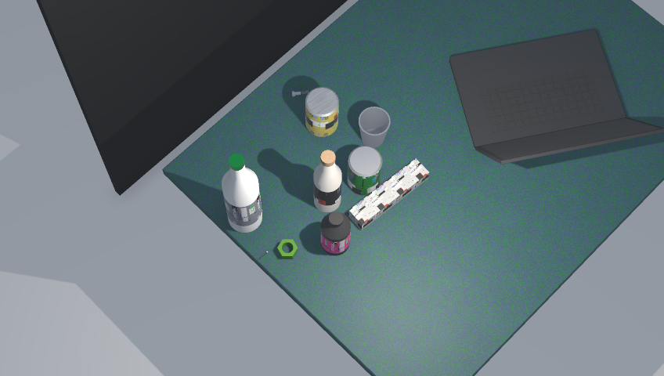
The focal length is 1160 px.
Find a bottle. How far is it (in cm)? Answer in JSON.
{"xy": [242, 196], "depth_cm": 236.7}
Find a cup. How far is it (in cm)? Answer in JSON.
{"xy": [373, 126], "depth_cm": 263.4}
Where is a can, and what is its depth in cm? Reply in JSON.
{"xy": [364, 170], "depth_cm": 248.7}
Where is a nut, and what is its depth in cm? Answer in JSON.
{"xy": [287, 254], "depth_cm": 250.5}
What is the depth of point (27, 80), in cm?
337.9
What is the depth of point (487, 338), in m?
2.458
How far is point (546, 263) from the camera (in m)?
2.525
